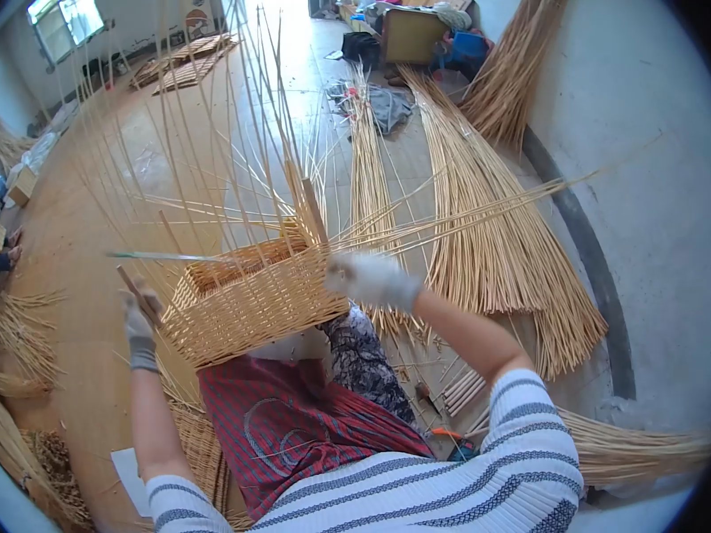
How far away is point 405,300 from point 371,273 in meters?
0.064

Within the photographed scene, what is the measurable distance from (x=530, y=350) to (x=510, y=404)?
33.66 inches

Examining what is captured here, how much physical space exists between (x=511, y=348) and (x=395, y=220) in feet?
2.810

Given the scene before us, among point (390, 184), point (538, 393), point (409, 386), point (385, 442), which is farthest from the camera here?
point (390, 184)

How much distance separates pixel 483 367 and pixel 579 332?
3.200 feet

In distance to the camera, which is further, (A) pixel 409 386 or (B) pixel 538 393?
(A) pixel 409 386

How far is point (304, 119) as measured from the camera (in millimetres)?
1400

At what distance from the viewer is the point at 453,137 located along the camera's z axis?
1.271 metres

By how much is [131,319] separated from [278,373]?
583 millimetres

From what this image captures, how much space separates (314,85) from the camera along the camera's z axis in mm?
1565

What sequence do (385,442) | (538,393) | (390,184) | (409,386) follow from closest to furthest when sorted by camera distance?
(538,393) < (385,442) < (409,386) < (390,184)

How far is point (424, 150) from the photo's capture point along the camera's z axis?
1.369 meters

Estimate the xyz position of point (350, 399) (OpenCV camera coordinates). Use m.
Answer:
(-0.007, 0.285, 0.538)

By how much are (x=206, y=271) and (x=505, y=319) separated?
1.087 meters

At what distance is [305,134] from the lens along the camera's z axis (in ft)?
4.374

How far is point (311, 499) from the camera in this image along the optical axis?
227 mm

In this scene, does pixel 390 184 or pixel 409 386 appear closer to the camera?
pixel 409 386

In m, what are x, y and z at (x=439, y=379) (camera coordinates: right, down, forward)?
(0.308, 0.405, 0.897)

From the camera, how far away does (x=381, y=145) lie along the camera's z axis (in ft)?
4.259

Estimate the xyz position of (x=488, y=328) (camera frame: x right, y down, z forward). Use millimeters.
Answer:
(199, 92, 367)

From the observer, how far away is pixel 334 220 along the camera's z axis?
1111mm

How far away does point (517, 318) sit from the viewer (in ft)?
3.062

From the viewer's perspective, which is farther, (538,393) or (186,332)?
(186,332)
